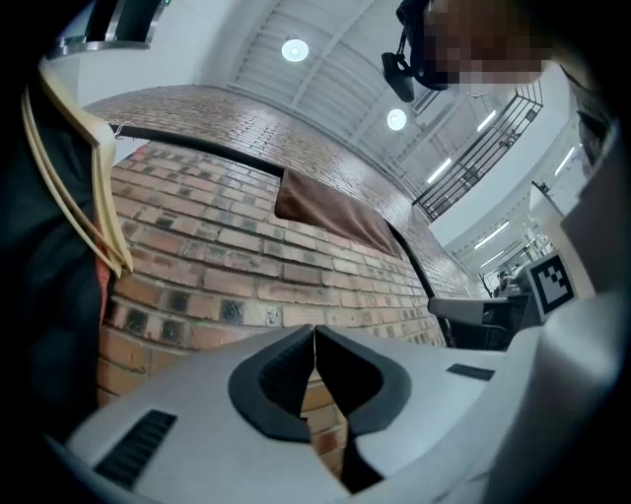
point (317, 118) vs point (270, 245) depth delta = 2.74 m
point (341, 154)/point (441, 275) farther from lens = point (341, 154)
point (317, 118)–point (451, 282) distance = 4.54 m
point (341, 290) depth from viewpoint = 0.46 m
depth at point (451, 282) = 1.50 m
